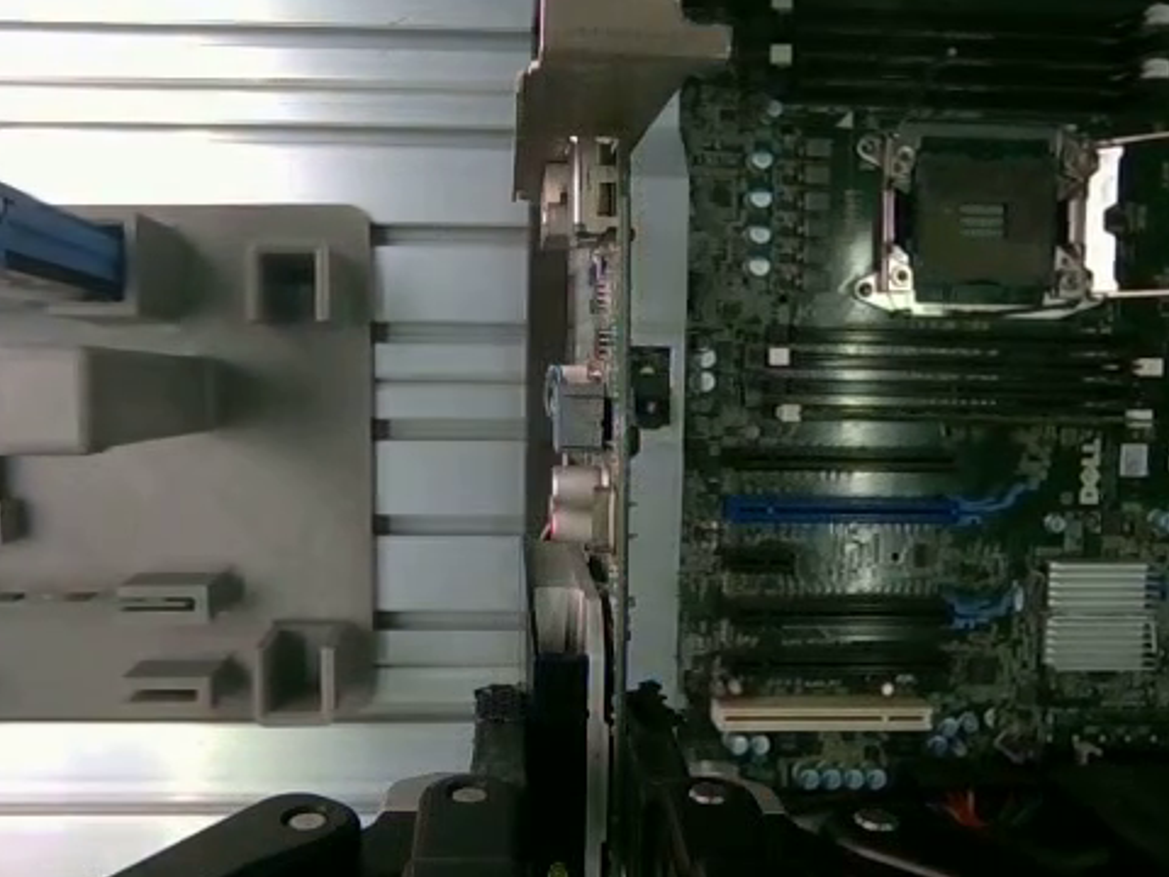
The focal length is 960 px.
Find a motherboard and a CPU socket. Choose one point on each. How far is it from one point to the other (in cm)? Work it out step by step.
Motherboard: pixel (994, 415), depth ≈ 38.3 cm
CPU socket: pixel (982, 215), depth ≈ 37.8 cm
Difference across the image ≈ 7.9 cm
Depth difference = 38.3 − 37.8 = 0.5 cm
Distance = √(difference across the image² + depth difference²) = √(7.9² + 0.5²) = 7.9 cm
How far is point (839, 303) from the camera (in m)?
0.379
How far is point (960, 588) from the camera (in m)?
0.387
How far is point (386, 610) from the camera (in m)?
0.400
